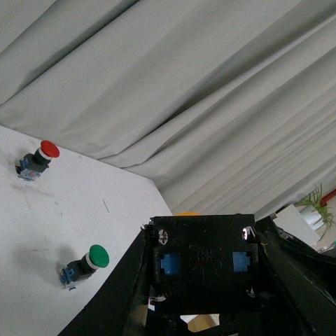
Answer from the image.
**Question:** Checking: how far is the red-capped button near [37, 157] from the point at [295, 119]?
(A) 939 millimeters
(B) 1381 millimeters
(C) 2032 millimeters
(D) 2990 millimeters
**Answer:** (A) 939 millimeters

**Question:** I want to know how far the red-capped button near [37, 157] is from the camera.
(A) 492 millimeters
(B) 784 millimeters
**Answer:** (A) 492 millimeters

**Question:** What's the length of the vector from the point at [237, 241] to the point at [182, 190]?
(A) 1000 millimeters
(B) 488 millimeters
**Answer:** (A) 1000 millimeters

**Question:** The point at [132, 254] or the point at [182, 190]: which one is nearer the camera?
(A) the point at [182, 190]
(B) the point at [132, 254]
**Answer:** (B) the point at [132, 254]

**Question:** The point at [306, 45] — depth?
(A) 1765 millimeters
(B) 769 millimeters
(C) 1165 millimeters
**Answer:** (B) 769 millimeters

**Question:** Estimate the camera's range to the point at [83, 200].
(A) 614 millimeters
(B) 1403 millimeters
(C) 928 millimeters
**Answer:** (A) 614 millimeters

